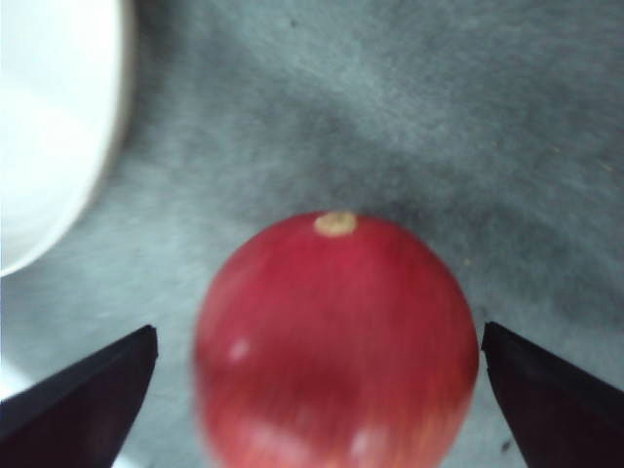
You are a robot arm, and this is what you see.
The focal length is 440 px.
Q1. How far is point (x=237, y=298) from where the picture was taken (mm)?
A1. 104 millimeters

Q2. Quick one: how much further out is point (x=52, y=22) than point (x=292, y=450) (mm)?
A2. 84 millimeters

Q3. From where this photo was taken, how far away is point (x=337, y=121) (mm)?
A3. 154 millimeters

